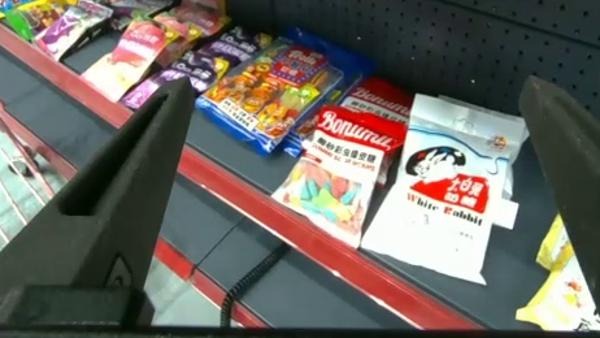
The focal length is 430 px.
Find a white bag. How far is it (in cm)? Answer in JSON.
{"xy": [429, 229], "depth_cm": 49.5}
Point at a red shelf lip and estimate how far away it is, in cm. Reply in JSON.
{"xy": [379, 284], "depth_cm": 49.5}
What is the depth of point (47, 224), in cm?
7.6
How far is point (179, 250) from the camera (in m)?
0.95
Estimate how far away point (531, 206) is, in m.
0.54
